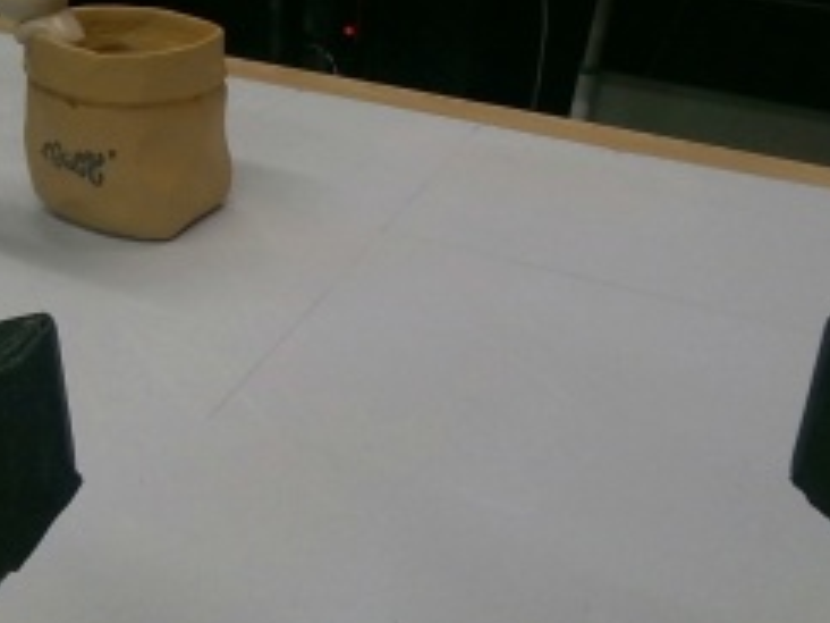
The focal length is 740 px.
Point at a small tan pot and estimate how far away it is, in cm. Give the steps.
Position in the image: (127, 154)
Endpoints: (25, 122), (222, 122)
Size in the image = 222 − 25 = 197 px
Real size ≈ 7.8 cm
Depth = focal length × real size ÷ size in the image = 740 × 7.8 ÷ 197 = 29.3 cm
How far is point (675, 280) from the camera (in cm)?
29.7
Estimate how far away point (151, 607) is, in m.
0.169
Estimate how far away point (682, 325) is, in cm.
27.1
